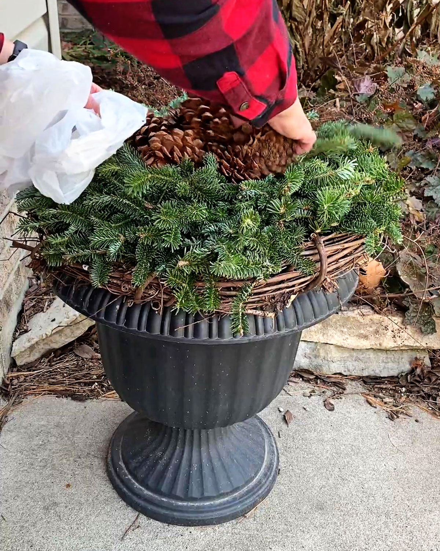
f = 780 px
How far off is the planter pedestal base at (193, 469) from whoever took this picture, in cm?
137.5 centimeters
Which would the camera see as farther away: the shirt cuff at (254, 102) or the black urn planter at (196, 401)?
the black urn planter
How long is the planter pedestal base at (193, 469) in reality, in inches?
12.0 inches
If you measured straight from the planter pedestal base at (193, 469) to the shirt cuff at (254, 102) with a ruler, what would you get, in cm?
71.9 centimeters
